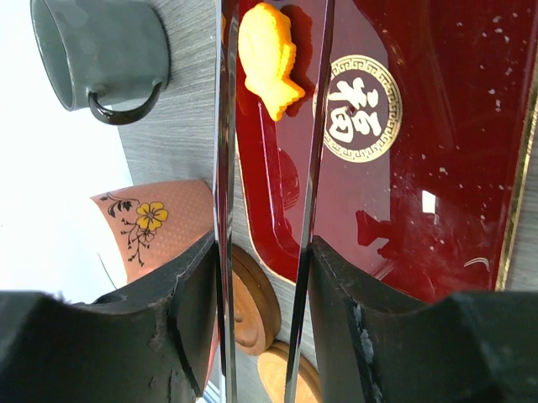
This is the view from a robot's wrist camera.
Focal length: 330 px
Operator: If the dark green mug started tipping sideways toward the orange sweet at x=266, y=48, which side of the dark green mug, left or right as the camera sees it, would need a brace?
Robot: right
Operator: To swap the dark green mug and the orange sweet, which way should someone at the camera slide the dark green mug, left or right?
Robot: right
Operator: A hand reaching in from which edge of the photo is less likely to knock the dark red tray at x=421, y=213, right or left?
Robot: left
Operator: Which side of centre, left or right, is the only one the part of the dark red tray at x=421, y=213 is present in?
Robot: right
